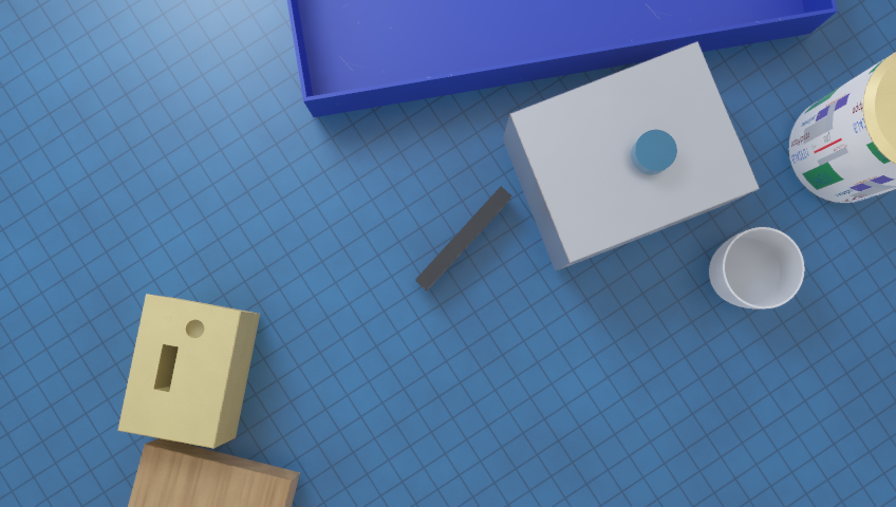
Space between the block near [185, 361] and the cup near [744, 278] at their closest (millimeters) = 271
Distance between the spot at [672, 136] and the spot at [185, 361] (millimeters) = 293
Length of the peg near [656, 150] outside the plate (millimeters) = 13
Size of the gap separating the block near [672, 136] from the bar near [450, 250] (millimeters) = 10
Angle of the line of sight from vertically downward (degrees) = 4
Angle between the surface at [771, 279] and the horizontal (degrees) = 1
